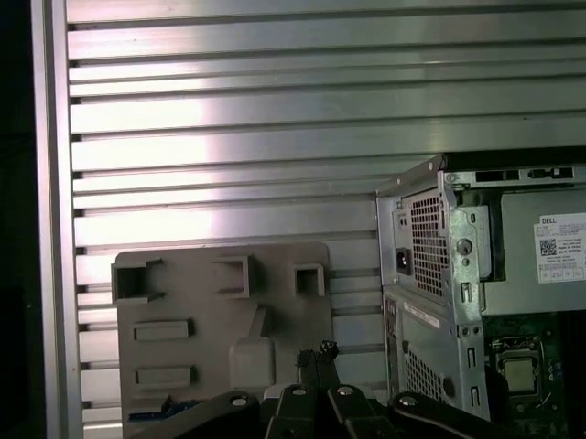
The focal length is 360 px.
[request] Find the distance between the spot at pixel (233, 58) and the camera.
(A) 228 millimetres
(B) 648 millimetres
(C) 1092 millimetres
(D) 384 millimetres
[reply] (D)
[request] Quick one: depth of the spot at pixel (29, 371)?
(A) 2379 millimetres
(B) 9860 millimetres
(C) 4844 millimetres
(D) 1169 millimetres
[reply] (D)
[request] Check whether the distance from the camera to the spot at pixel (36, 287) is below 2000 millimetres.
(A) No
(B) Yes
[reply] (B)
[request] If you measured straight from the spot at pixel (36, 287) to the spot at pixel (437, 306) with a ruler, what would you get?
(A) 859 millimetres
(B) 1336 millimetres
[reply] (B)
[request] How far is the spot at pixel (437, 306) from where the picture was taken?
(A) 255 millimetres
(B) 488 millimetres
[reply] (A)
[request] Is the spot at pixel (339, 285) at a shallower depth than the spot at pixel (321, 390)?
(A) No
(B) Yes
[reply] (A)
[request] dist the spot at pixel (233, 58) to the spot at pixel (321, 390)?
(A) 672 millimetres
(B) 190 millimetres
(C) 358 millimetres
[reply] (C)
